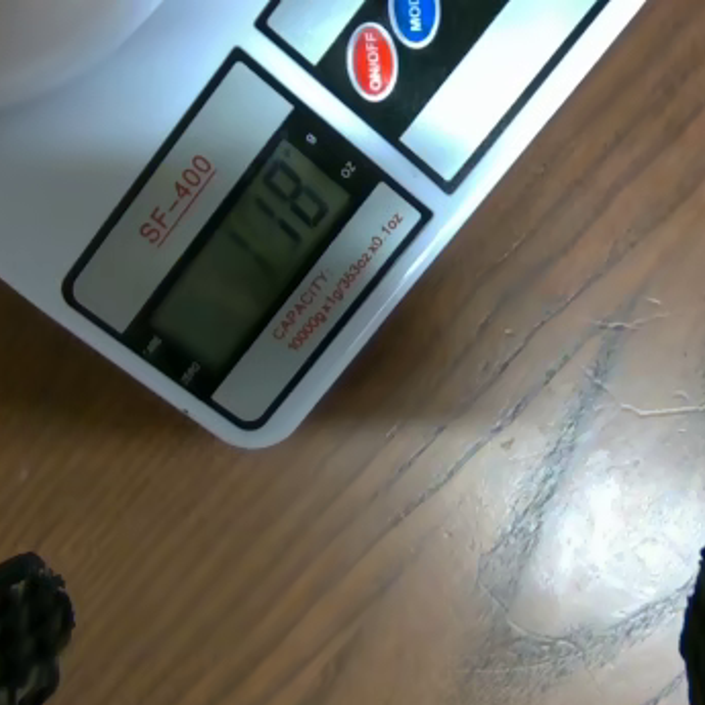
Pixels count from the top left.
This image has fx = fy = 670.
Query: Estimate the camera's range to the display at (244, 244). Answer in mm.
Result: Roughly 151 mm.
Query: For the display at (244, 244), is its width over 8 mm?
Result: yes
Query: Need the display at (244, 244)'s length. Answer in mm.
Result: Around 51 mm long.
